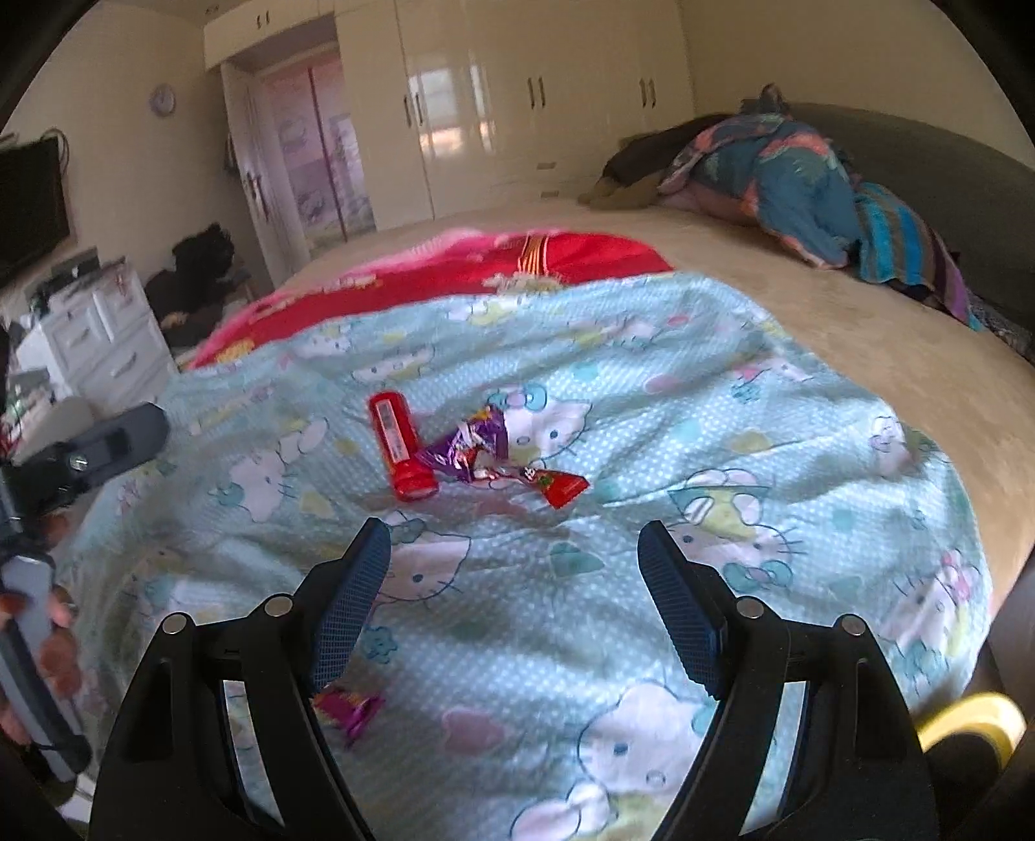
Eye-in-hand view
(1) How wide do my fingers need to spread to hold the red tube? (in centimetres) Just the number.
Solution: 3.0
(2) Is the pale blue cartoon-cat sheet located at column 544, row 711 or the red tube the nearer one?
Solution: pale blue cartoon-cat sheet
